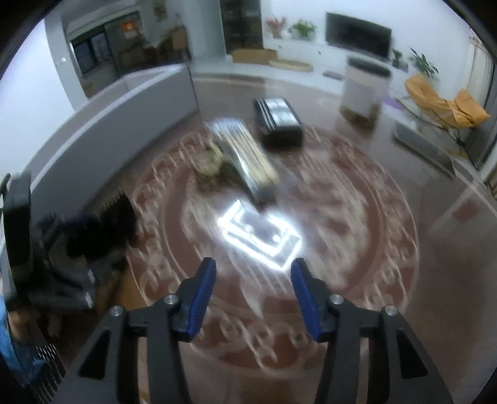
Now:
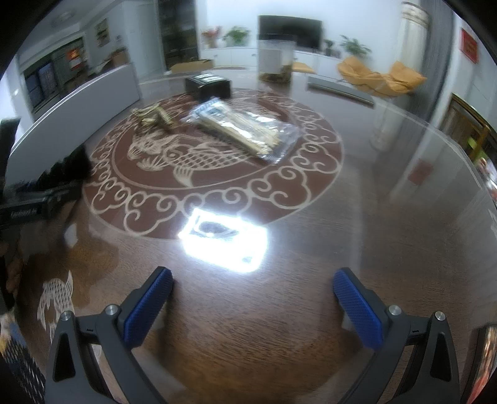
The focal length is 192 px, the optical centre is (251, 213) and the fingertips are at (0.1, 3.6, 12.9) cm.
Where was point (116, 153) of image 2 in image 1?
[167, 213]
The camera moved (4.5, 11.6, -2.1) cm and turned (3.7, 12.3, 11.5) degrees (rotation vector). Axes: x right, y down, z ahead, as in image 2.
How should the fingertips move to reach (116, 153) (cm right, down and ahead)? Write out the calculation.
Match in image 1: (167, 213)
Lens distortion: too large to triangulate
Estimated depth ≈ 20.4 cm
Right of the camera ≈ -18.3 cm
Down from the camera ≈ -8.2 cm
From the fingertips = (right, down, depth) - fingertips = (-18.3, -8.2, 20.4) - (0.1, 3.6, 12.9) = (-18.4, -11.8, 7.5) cm
Is that point where the fingertips would close? no
